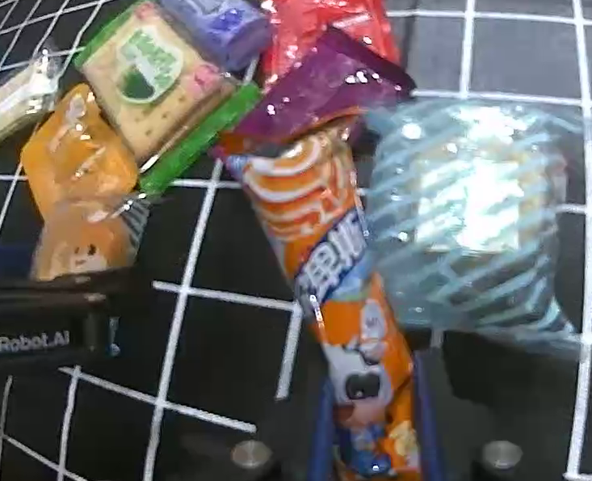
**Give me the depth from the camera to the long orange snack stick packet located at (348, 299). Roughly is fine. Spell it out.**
Ten centimetres.

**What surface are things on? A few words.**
Black surface with white grid lines

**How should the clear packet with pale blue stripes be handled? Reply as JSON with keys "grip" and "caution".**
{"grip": "gentle, across the sides of the packet", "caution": "avoid squeezing hard, as the contents may get crushed"}

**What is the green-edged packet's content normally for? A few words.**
Eating as a snack

